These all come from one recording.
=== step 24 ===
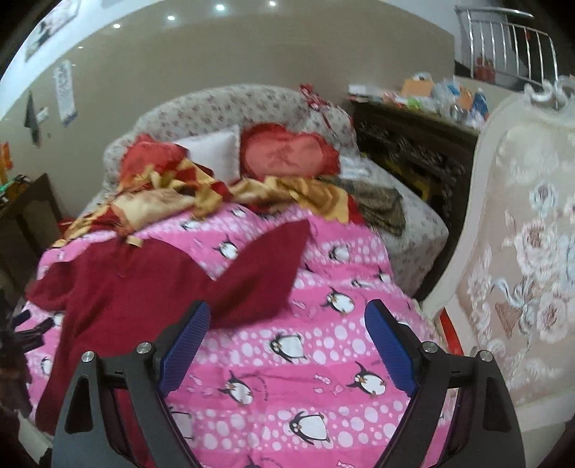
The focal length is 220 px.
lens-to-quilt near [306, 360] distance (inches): 11
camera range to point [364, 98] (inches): 40
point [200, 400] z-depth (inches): 9
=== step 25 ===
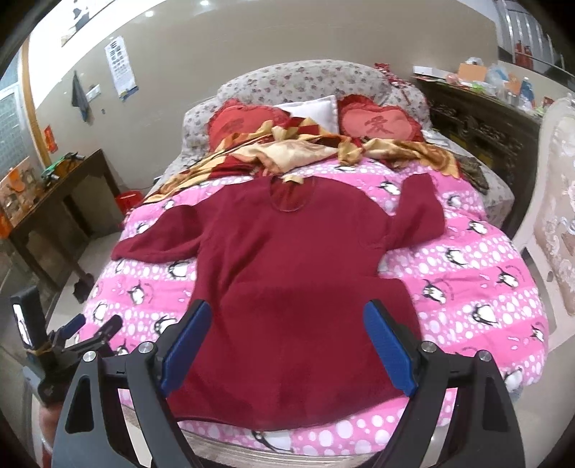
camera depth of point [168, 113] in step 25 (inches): 45
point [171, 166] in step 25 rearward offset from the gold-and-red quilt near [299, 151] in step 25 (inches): 19
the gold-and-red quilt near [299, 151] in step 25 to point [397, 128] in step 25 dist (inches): 24
